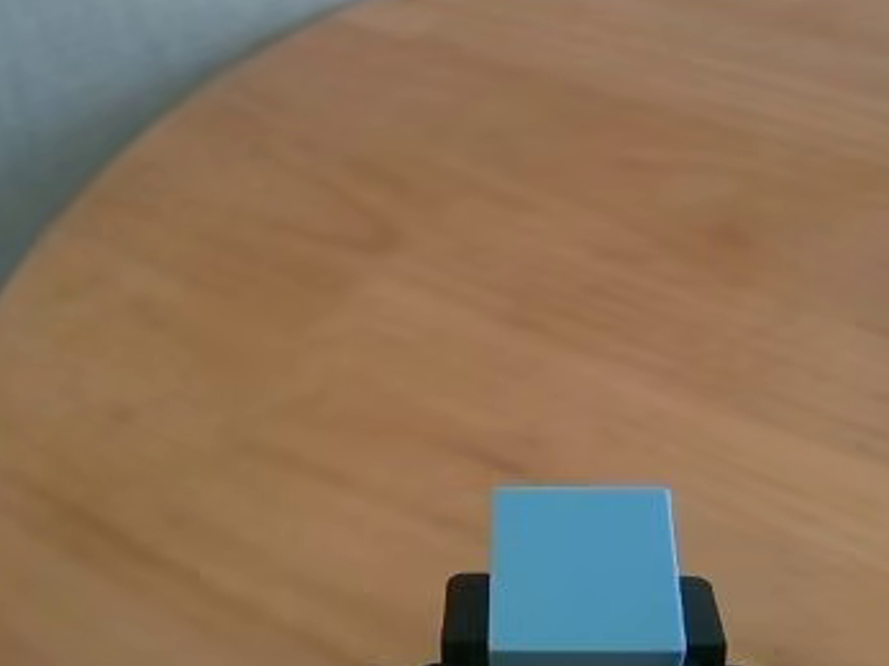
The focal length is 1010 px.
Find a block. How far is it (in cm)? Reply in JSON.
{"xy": [587, 641], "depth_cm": 14.4}
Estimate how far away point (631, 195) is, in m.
0.323
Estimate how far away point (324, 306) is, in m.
0.286
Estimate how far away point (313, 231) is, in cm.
31.0
